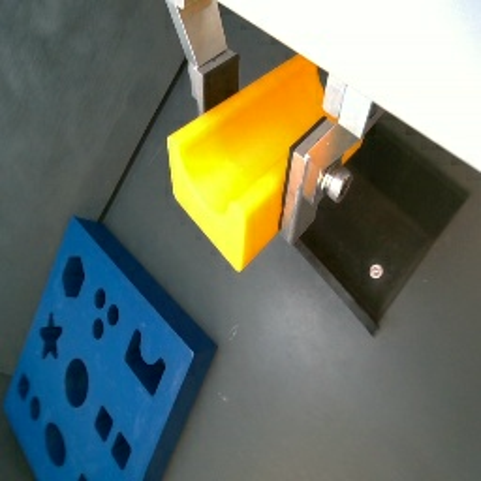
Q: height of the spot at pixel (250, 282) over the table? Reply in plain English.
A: Its height is 0.0 cm.
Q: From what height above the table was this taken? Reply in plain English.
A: The camera is at 30.1 cm.
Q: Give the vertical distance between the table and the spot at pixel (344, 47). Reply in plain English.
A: It's 22.7 cm up.
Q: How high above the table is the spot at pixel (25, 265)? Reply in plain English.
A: It's 4.9 cm up.
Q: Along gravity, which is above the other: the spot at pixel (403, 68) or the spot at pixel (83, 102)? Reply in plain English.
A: It's the spot at pixel (403, 68).
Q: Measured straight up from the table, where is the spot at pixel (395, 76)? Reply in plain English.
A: It's 22.7 cm up.
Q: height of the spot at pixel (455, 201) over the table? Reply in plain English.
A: It's 3.2 cm up.
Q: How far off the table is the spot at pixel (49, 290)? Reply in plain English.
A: It's 5.0 cm up.
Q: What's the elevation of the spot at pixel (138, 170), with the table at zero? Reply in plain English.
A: It's 0.0 cm up.
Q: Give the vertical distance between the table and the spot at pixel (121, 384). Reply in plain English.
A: It's 5.0 cm up.
